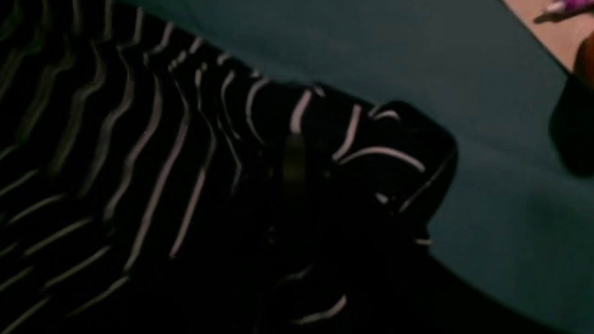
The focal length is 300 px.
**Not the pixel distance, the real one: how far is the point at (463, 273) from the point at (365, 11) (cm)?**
23.4 cm

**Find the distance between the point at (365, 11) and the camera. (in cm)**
26.3 cm

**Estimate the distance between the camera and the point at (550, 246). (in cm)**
23.8 cm

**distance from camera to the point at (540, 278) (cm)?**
23.4 cm

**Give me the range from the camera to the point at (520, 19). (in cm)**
26.9 cm

